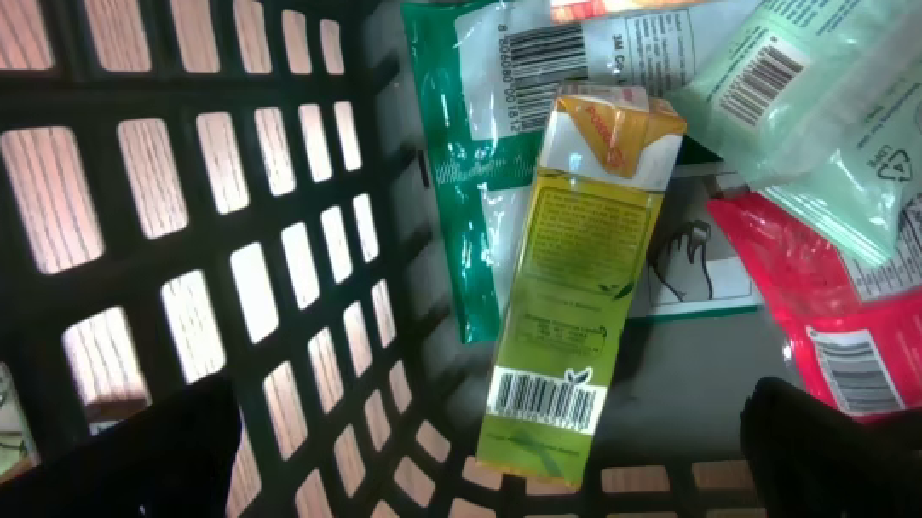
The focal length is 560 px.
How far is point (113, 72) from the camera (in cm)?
11.1
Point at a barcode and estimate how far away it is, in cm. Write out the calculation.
Position in the image: (854, 372)
Opposite edges: (828, 381), (879, 357)
Span in the image = √((879 − 828)² + (381 − 357)²) = 56 px
Actual span ≈ 2.0 cm
Depth = focal length × actual span / span in the image = 560 × 2.0 / 56 = 20.0 cm
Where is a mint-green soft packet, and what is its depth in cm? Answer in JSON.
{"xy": [825, 46], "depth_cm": 16.5}
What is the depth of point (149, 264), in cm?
11.6
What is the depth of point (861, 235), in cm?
16.2
